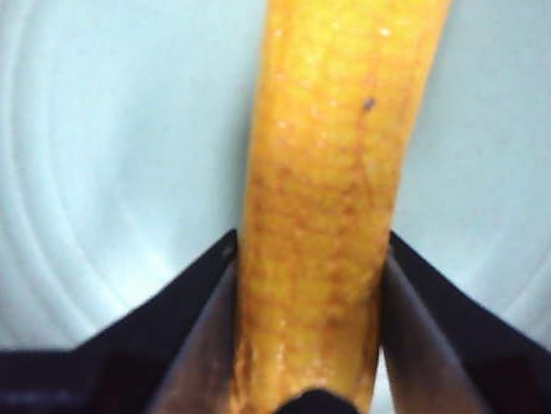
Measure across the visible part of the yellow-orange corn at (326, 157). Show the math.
Actual size ≈ 2.9 cm
Endpoints: (250, 144), (400, 170)
Size in the image = sqrt((400 - 250)^2 + (170 - 144)^2) = 152 px
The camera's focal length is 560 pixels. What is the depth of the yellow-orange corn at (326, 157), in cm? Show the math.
Depth = focal length * actual size / size in the image = 560 * 2.9 / 152 = 10.7 cm
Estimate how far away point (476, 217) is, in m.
0.150
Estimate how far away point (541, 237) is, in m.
0.150
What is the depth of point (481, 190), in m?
0.150
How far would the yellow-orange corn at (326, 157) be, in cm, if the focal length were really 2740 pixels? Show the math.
Depth = focal length * actual size / size in the image = 2740 * 2.9 / 152 = 52.3 cm
